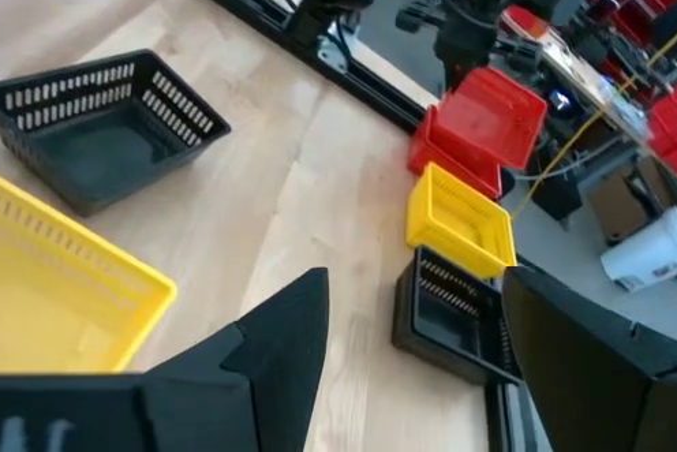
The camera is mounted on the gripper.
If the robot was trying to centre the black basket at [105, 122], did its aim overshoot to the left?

No.

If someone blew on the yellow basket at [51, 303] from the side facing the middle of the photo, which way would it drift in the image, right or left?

Left.

